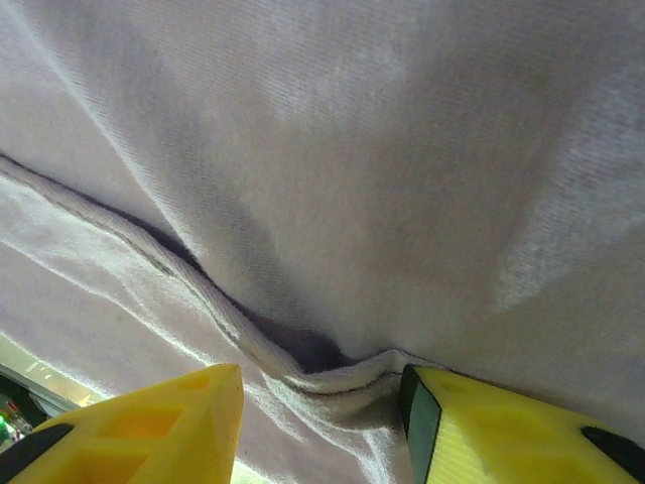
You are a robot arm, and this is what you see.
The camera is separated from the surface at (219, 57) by 6.7 cm.
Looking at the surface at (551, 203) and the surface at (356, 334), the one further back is the surface at (356, 334).
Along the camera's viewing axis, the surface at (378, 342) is 8.9 cm out.
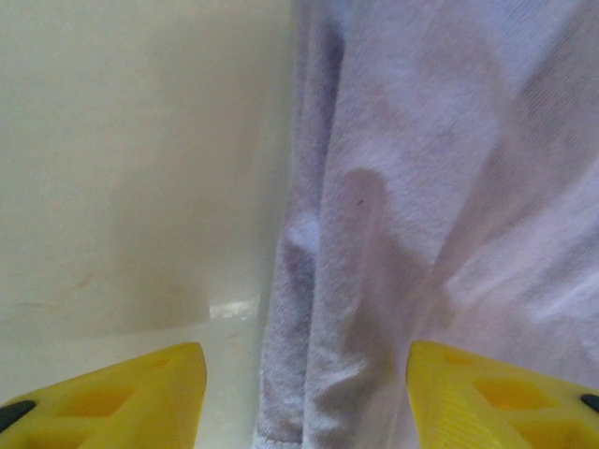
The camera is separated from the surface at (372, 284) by 8.4 cm.
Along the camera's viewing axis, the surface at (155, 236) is 9.0 cm out.
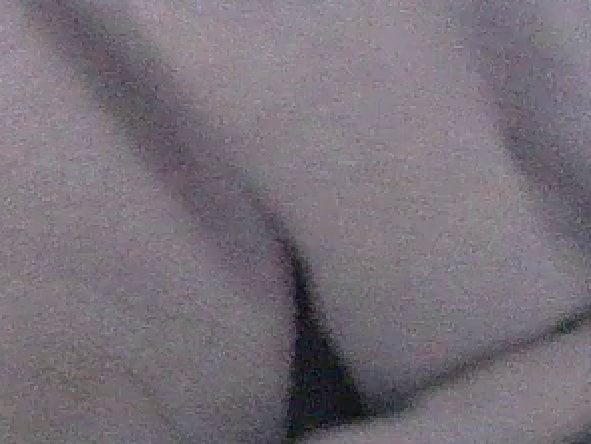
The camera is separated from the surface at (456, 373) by 8.6 cm.
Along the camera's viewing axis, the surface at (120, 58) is 8.2 cm out.
